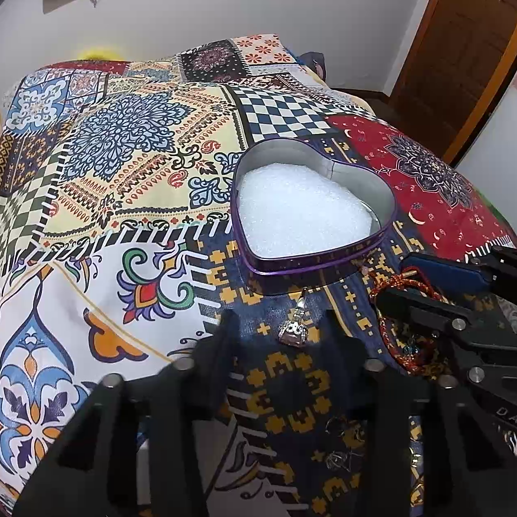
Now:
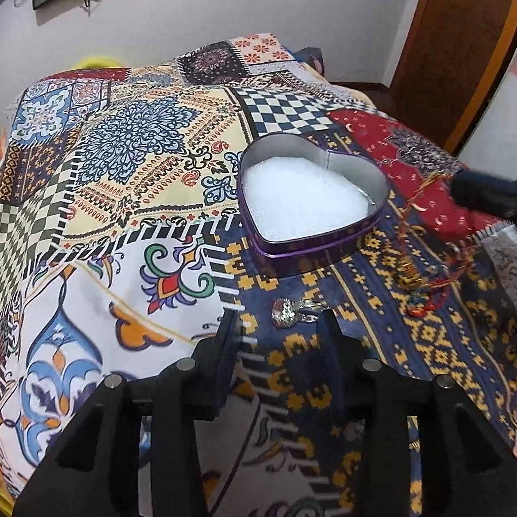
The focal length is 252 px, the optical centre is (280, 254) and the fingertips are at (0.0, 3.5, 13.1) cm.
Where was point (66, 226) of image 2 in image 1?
[47, 222]
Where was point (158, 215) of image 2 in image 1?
[140, 217]
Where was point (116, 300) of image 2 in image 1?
[92, 306]
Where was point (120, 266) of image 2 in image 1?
[97, 270]
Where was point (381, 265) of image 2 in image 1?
[373, 284]
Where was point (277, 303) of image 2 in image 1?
[260, 319]
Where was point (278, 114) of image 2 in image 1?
[274, 116]
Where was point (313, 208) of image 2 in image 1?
[312, 222]
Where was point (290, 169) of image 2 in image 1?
[290, 177]
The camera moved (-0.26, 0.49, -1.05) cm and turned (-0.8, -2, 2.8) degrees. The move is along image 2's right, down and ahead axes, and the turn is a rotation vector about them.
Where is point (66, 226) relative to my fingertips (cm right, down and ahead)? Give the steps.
Same point in image 1: (47, 222)
Lens distortion: too large to triangulate
Estimated depth ≈ 13.3 cm
Right of the camera ≈ -15.7 cm
Down from the camera ≈ -2.1 cm
From the fingertips = (right, down, depth) - fingertips = (-15.7, -2.1, 13.3) - (0.0, 3.5, 13.1) = (-15.7, -5.6, 0.2) cm
Between the fingers? no
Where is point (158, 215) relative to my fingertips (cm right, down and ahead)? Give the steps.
Same point in image 1: (140, 217)
Lens distortion: too large to triangulate
Estimated depth ≈ 15.1 cm
Right of the camera ≈ -8.1 cm
Down from the camera ≈ -2.6 cm
From the fingertips = (right, down, depth) - fingertips = (-8.1, -2.6, 15.1) - (0.0, 3.5, 13.1) = (-8.1, -6.1, 2.0) cm
Between the fingers? no
